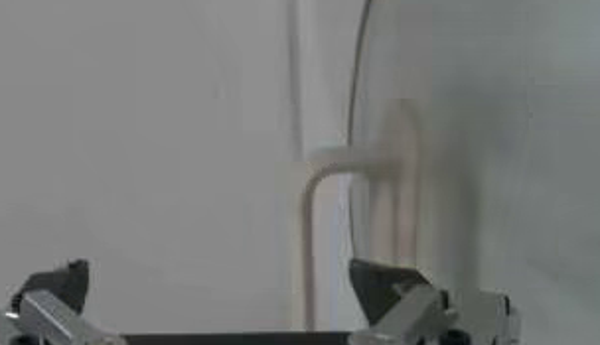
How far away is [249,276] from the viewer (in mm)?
582

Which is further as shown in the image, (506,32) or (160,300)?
(160,300)

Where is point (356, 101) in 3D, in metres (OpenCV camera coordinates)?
(0.031, -0.042, 0.386)

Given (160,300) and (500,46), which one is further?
(160,300)

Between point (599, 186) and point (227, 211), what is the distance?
396 millimetres

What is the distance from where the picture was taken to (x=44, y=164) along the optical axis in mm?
520

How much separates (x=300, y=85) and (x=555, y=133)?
0.336 m

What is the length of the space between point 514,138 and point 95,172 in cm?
38.4

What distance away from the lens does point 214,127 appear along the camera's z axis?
0.545m

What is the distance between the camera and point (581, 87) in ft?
0.654

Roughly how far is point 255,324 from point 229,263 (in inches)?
2.49

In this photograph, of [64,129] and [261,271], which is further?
[261,271]

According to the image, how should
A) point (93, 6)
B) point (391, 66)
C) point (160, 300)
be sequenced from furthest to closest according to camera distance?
point (160, 300), point (93, 6), point (391, 66)

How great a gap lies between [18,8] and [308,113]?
0.249 meters

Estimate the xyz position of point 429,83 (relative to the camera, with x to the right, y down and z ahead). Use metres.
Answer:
(0.054, -0.039, 0.291)

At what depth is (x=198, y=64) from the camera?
20.88 inches

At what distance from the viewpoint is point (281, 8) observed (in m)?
0.535

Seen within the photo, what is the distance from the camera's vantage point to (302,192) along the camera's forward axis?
1.841ft

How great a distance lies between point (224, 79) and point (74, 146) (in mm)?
138

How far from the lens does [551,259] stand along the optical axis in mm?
224

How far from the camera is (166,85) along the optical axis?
52.8 centimetres

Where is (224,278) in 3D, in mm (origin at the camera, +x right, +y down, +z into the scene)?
(-69, 93, 578)

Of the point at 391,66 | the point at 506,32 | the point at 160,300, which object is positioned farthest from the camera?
the point at 160,300
